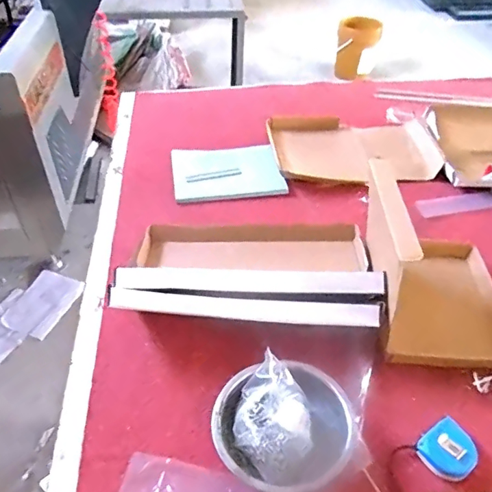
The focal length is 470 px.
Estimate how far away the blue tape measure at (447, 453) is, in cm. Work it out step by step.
Opposite edges: (427, 430), (470, 474)
Actual size ~ 8.1 cm
Size in the image = sqrt((470 - 427)**2 + (474 - 430)**2) = 62 px
Distance = focal length * actual size / size in the image = 470 * 8.1 / 62 = 61.4 cm
